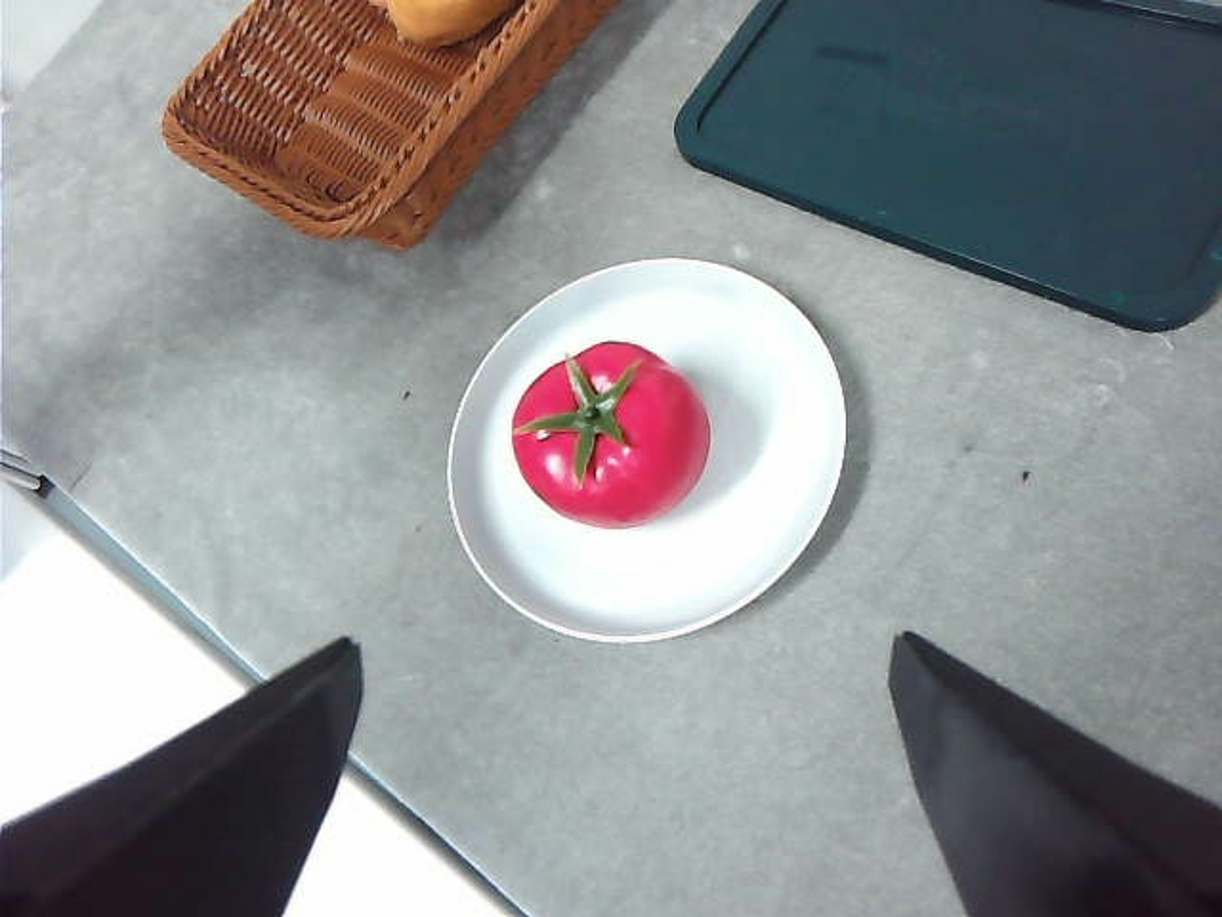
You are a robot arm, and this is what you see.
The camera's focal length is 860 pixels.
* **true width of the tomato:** 81 mm.
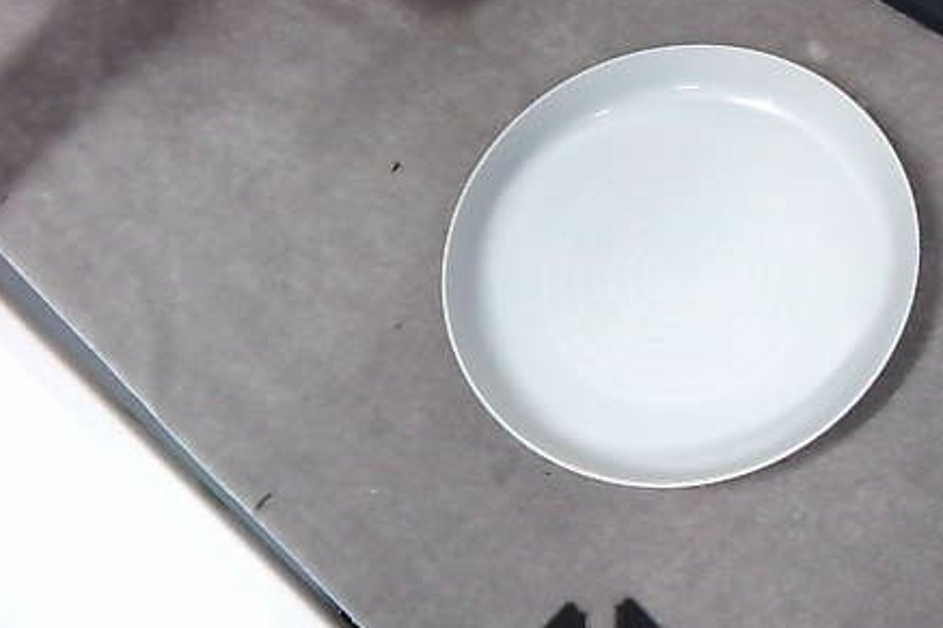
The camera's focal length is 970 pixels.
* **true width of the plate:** 187 mm.
